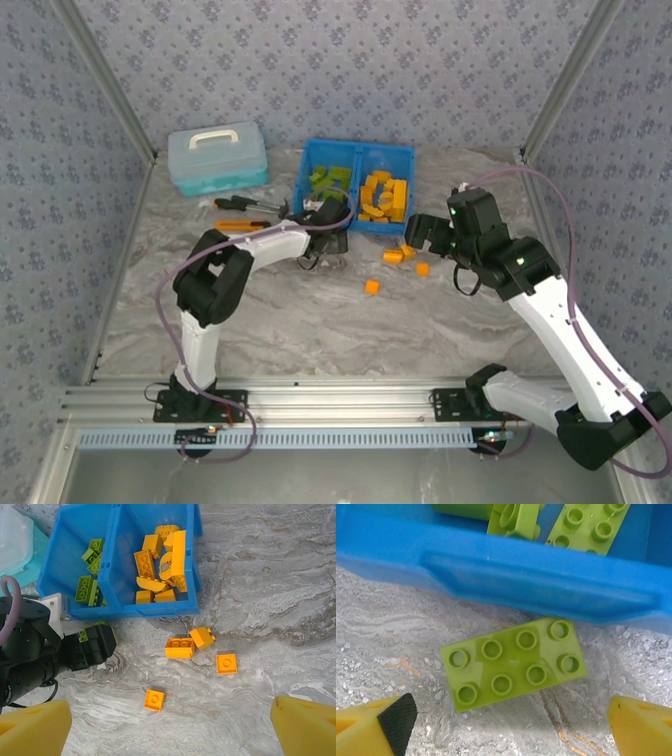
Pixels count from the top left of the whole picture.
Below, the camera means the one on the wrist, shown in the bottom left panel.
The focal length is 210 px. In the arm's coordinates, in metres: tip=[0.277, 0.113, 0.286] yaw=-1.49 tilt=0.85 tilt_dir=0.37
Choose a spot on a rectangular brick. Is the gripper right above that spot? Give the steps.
Rectangular brick: at (179, 647)
Spot straight below the gripper: (222, 707)
Offset right in the image ~ -0.058 m
Offset up in the image ~ 0.096 m
Image right, in the arm's axes = (cos(yaw), sin(yaw)) = (cos(-1.49), sin(-1.49)) = (0.081, -0.997)
Image up, in the arm's axes = (-sin(yaw), cos(yaw)) = (0.997, 0.081)
Move = offset right * image right + offset up * image up = -0.058 * (0.081, -0.997) + 0.096 * (0.997, 0.081) = (0.091, 0.066) m
Target = tip + move = (0.277, 0.113) + (0.091, 0.066) = (0.368, 0.179) m
Distance to move = sqrt(0.091**2 + 0.066**2) = 0.112 m
Lined up (within 0.02 m)? 0.112 >= 0.02, so no
